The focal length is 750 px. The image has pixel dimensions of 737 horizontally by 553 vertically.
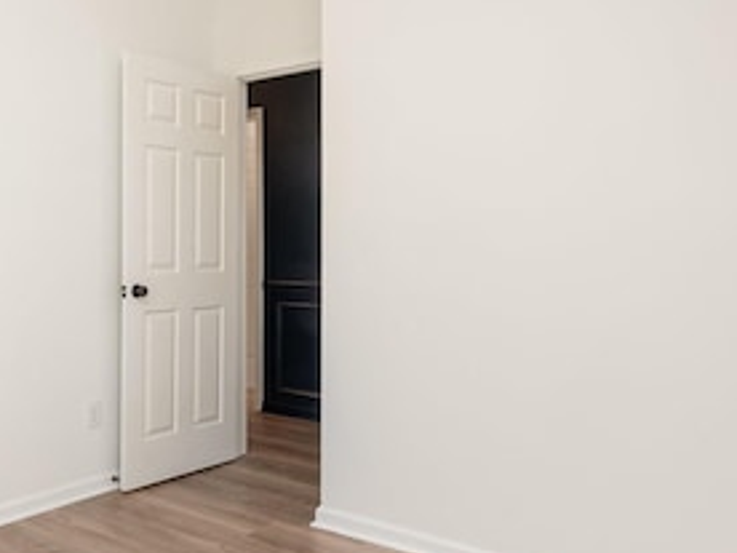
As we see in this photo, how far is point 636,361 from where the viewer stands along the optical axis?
2.62 metres

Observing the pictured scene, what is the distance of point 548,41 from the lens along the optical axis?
2724mm

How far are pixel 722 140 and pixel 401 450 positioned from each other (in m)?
1.53

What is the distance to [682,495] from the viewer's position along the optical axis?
2.56m

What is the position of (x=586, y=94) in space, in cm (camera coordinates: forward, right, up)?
(267, 69, 61)

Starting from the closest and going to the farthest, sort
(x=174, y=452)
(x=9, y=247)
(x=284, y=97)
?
(x=9, y=247)
(x=174, y=452)
(x=284, y=97)

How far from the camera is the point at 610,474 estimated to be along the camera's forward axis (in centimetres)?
266

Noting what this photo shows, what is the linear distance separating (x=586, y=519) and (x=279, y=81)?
12.5 ft

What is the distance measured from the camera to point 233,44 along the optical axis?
13.2ft

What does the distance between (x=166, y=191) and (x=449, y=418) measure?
176 centimetres

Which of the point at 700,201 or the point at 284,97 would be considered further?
the point at 284,97

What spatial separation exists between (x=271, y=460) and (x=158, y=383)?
0.91m

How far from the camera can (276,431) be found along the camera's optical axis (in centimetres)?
493

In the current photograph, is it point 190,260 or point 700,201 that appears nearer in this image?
point 700,201

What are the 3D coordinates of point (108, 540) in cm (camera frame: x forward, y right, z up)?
(285, -105, -106)

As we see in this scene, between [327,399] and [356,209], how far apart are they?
819mm

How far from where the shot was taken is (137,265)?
137 inches

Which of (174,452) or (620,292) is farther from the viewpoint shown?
(174,452)

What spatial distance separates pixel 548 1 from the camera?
272cm

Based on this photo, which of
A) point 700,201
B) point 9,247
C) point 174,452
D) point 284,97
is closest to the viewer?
point 700,201

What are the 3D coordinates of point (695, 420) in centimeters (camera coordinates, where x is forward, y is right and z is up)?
(253, 96, -44)

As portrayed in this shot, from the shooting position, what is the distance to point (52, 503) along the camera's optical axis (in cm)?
317

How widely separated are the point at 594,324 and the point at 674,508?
1.99 ft
